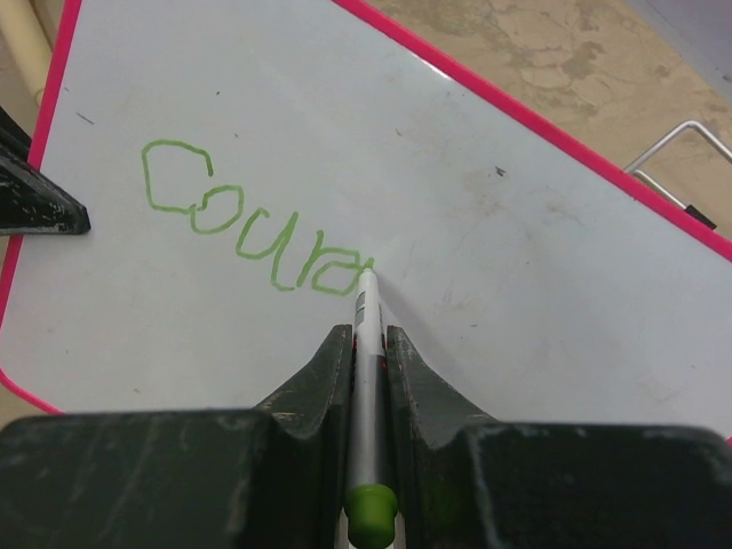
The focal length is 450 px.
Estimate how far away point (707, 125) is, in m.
0.39
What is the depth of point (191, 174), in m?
0.20
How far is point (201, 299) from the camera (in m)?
0.23
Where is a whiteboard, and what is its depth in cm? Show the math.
Position in the image: (255, 149)
Edges: (81, 200), (697, 223)
Size in the image = sqrt((697 - 81)^2 + (223 - 200)^2) = 616 px
True size ≈ 27.1 cm
Depth = focal length * true size / size in the image = 450 * 27.1 / 616 = 19.8 cm
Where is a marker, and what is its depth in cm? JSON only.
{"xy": [372, 508], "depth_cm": 7.9}
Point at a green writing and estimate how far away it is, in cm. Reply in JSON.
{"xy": [230, 193], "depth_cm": 20.4}
